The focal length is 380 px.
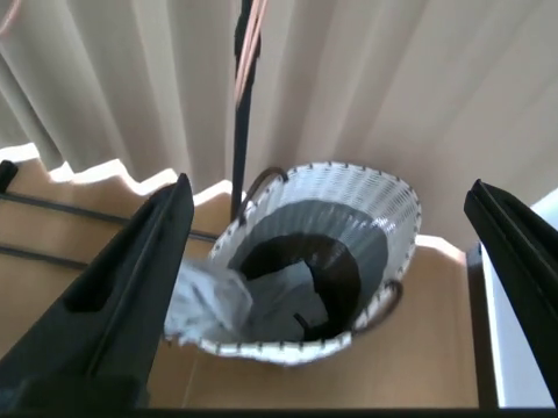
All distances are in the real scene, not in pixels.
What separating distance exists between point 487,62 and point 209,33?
0.539 metres

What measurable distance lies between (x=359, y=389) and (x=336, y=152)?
0.634 meters

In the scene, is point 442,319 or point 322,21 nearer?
point 322,21

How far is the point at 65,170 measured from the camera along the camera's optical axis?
1.146 meters

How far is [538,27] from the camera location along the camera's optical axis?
61.4 cm

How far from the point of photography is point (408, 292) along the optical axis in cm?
113.9

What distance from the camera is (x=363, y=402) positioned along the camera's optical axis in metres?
0.994

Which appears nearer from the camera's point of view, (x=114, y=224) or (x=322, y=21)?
(x=322, y=21)

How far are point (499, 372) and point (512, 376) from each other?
4.2cm

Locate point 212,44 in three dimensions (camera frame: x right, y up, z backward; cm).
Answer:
(-13.4, 33.2, -77.2)

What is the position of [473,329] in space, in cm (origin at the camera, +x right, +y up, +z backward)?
(59.3, -36.7, -110.6)

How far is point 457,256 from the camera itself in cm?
120.3

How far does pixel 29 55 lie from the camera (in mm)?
824

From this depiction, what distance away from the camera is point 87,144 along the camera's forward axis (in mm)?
1093

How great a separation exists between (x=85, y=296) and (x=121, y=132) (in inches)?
38.59

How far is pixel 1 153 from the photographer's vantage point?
44.24 inches

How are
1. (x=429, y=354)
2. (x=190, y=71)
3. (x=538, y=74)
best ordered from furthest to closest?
(x=429, y=354)
(x=190, y=71)
(x=538, y=74)

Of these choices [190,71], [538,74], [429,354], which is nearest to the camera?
[538,74]

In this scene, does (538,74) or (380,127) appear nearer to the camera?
(538,74)

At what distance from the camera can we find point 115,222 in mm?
1100

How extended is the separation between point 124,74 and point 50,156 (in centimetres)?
41.5

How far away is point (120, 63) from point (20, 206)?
54.6 centimetres

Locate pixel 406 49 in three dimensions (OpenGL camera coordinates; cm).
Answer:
(25.3, 31.7, -73.3)
